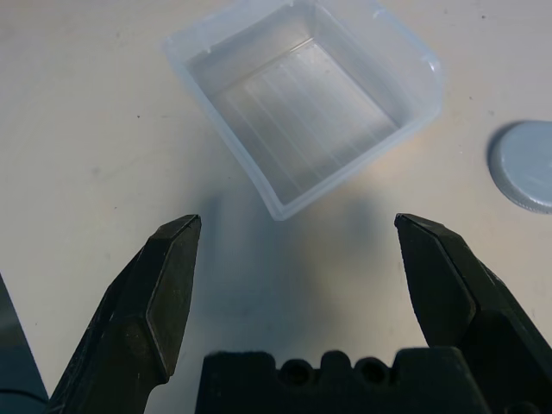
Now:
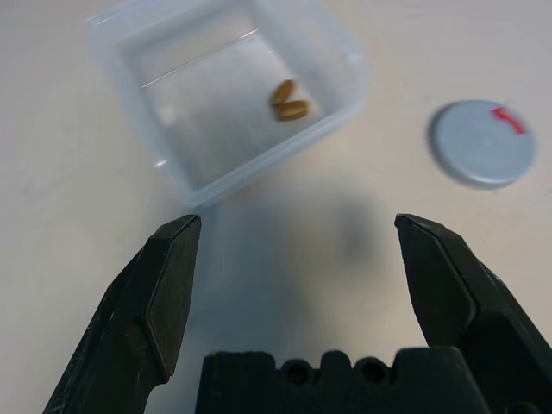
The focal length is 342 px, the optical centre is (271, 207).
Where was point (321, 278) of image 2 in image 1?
[372, 288]
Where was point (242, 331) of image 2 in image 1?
[291, 332]
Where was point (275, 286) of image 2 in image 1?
[326, 292]
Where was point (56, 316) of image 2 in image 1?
hidden
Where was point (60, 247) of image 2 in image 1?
[120, 232]
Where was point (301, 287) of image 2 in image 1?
[352, 295]
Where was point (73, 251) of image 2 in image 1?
[132, 238]
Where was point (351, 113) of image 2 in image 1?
[413, 124]
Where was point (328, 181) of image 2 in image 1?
[385, 192]
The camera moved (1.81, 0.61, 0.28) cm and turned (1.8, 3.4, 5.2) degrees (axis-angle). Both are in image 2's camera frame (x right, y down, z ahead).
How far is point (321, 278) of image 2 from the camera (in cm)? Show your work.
Match in image 1: (372, 288)
Lens distortion: small
With the camera's turn undone = (372, 288) rotated by (-1.8, -3.4, -5.2) degrees = (358, 289)
Shift in x = 358 - 321 = 37 px
Pixels from centre = 358 - 271 = 87 px
Depth = (focal length * move right - pixels from centre * move ahead) / shift = (342 * 1.81 - 87 * 0.28) / 37 = (619.02 - 24.36) / 37 = 594.66 / 37 = 16.1 cm
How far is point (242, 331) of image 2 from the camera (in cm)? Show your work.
Match in image 1: (291, 332)
Lens distortion: small
With the camera's turn undone = (291, 332) rotated by (-1.8, -3.4, -5.2) degrees = (283, 343)
Shift in x = 283 - 242 = 41 px
Pixels from centre = 283 - 271 = 12 px
Depth = (focal length * move right - pixels from centre * move ahead) / shift = (342 * 1.81 - 12 * 0.28) / 41 = (619.02 - 3.36) / 41 = 615.66 / 41 = 15.0 cm
